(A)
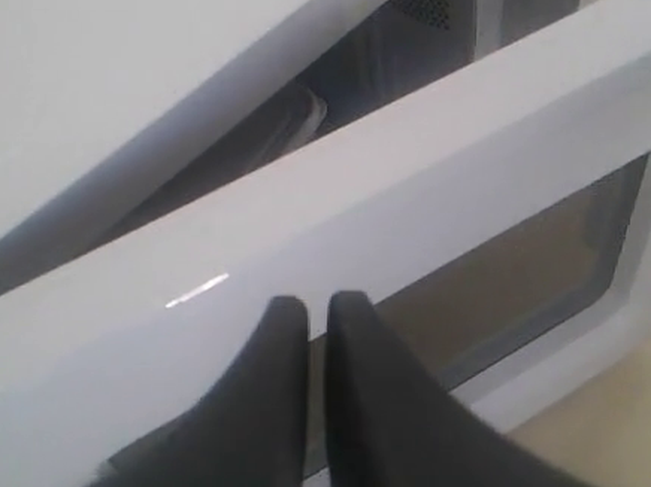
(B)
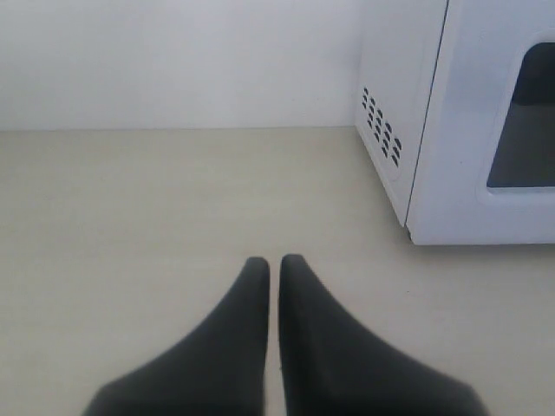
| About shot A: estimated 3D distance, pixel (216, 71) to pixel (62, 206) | 0.064 meters. |
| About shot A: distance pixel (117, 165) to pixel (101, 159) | 0.007 meters. |
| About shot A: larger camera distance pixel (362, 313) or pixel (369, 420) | Pixel (362, 313). |
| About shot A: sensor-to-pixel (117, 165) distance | 0.224 meters. |
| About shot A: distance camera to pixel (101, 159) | 0.218 meters. |
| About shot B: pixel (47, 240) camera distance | 0.315 meters. |
